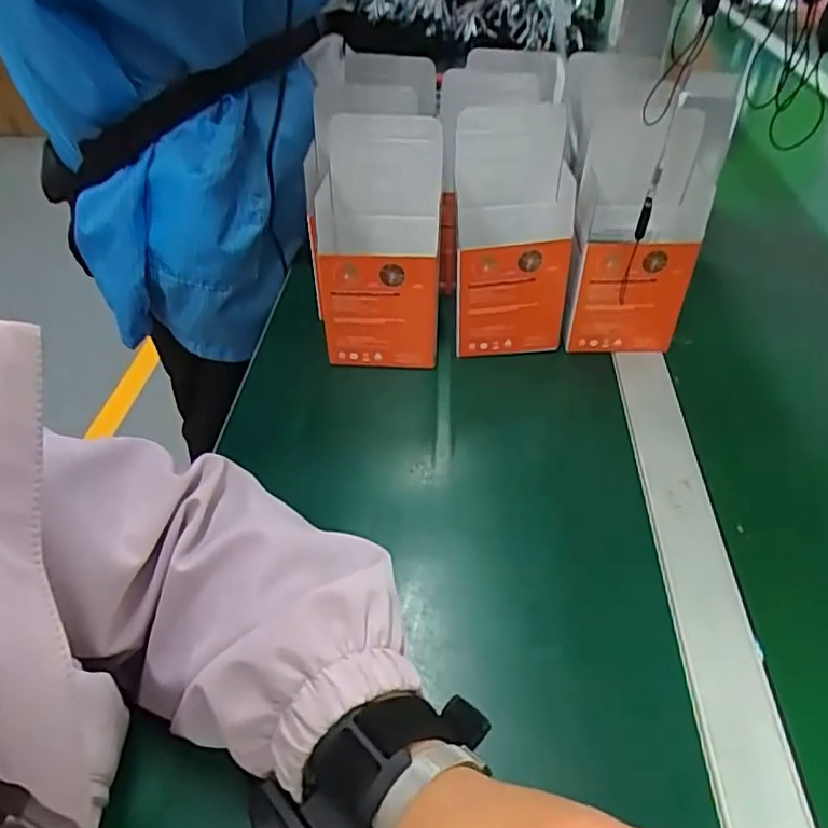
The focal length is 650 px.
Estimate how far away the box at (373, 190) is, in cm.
50.5
